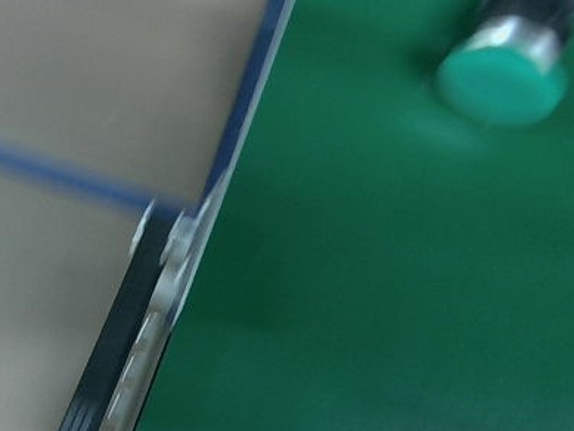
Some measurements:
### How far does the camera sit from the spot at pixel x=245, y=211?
23.4 cm

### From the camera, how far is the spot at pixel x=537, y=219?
24.3 cm

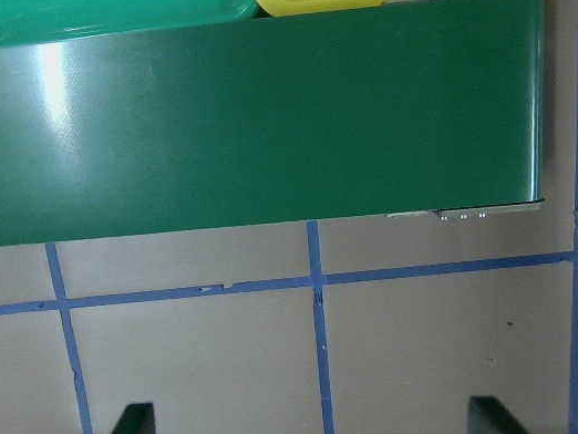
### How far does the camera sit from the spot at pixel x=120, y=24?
43.4 cm

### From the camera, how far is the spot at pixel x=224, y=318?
49.4 cm

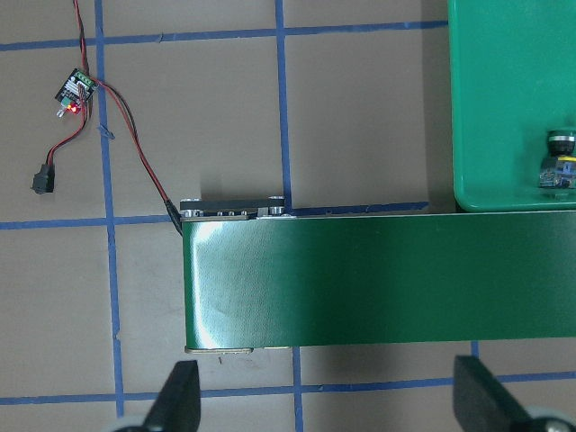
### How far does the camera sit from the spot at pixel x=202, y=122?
55.7 cm

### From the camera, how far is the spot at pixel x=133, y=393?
56.4 cm

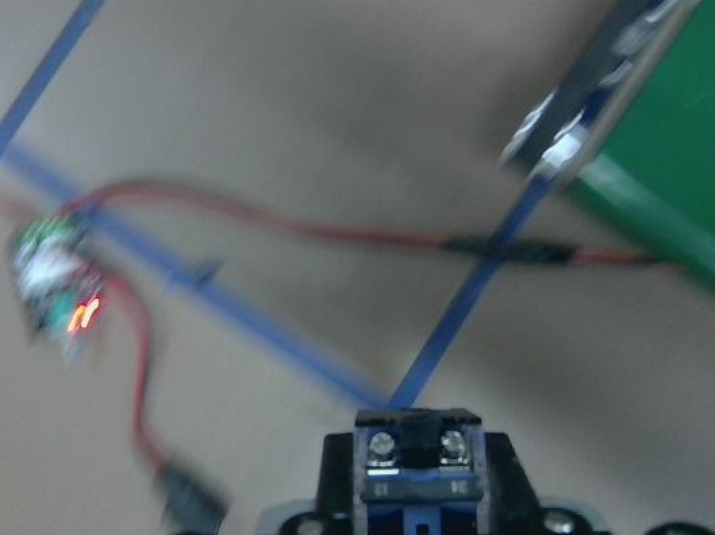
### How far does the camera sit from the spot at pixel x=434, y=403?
30.0 cm

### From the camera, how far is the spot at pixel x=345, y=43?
31.0 cm

